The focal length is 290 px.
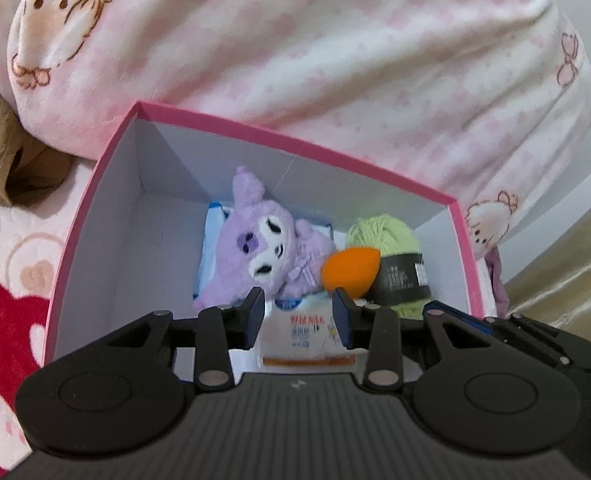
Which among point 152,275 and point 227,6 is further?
point 152,275

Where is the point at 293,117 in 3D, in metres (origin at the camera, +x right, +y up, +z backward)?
(-0.002, 0.091, -0.202)

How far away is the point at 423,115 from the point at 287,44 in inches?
4.98

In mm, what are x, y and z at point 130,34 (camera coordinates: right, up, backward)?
(-103, 125, -123)

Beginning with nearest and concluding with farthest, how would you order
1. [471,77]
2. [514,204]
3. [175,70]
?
[175,70]
[471,77]
[514,204]

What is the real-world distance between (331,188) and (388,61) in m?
0.11

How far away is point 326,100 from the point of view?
0.20 m

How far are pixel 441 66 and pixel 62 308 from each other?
29.5 centimetres

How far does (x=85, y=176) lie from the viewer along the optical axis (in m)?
0.22

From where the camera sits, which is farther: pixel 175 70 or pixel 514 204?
pixel 514 204

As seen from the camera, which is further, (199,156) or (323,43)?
(199,156)

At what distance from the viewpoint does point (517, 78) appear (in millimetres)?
173

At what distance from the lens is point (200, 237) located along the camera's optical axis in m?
0.24

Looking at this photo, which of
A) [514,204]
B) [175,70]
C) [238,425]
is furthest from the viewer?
[514,204]

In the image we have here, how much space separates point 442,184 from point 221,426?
27.3 centimetres

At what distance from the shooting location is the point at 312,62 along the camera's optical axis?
17.2 cm

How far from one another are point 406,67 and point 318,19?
0.07 metres

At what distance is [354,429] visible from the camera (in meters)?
0.05

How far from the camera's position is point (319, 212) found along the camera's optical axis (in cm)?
26.3

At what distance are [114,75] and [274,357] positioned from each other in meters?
0.22

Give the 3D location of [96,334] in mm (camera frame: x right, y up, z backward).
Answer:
(-132, -65, -152)

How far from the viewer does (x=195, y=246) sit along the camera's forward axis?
240 mm

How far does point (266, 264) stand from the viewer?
205mm
